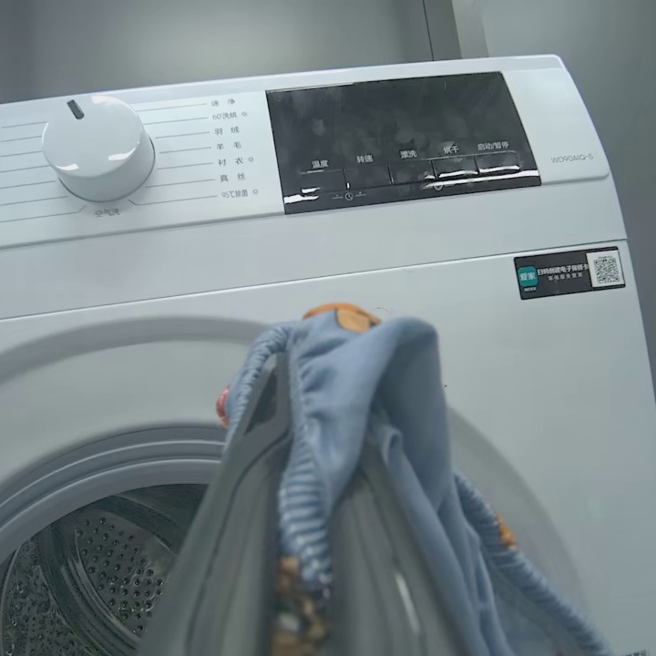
Question: If you were aiming the camera, would you swing it right or left to put the round knob dead centre?
Answer: left

Question: If you counted objects on each side of the photo's vertical midline, which side's count, right or left, would include the round knob?
Answer: left

